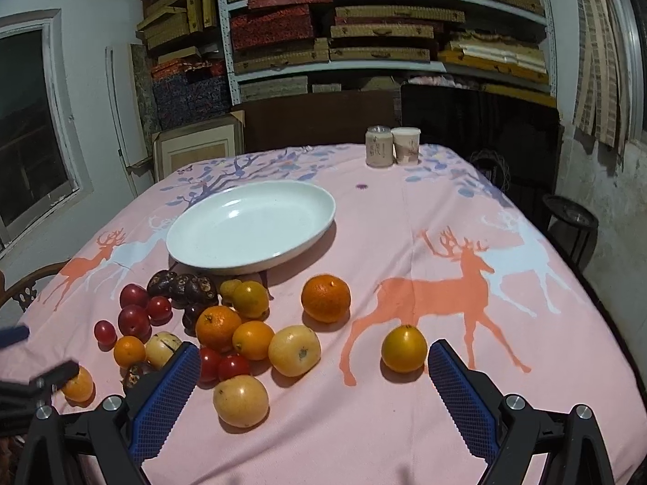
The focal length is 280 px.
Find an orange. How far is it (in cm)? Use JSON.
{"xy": [326, 294], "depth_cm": 25.8}
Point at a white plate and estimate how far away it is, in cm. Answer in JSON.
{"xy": [251, 227], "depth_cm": 43.6}
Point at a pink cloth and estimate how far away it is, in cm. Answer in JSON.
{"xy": [371, 464], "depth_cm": 15.4}
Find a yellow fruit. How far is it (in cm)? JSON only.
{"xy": [405, 349], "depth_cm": 20.5}
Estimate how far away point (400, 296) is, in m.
0.284
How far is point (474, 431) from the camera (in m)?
0.064
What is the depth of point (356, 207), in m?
0.468
